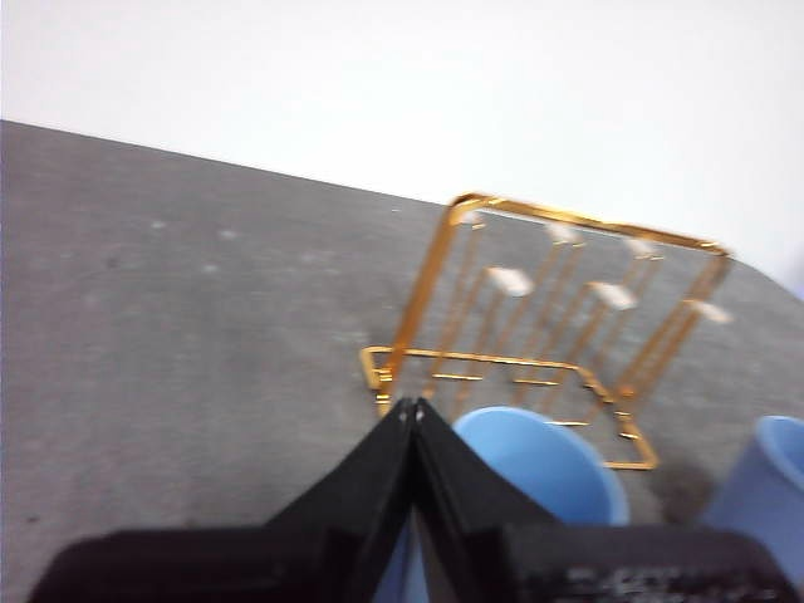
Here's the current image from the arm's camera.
I need the approach-axis distance from the fingertips to the rack at (427,283).
a. 35.4 cm
b. 49.7 cm
c. 18.0 cm
d. 25.2 cm
d
Relative to the gripper, how far over to the left or right is the rack at (427,283)?
1.1 cm to the right.
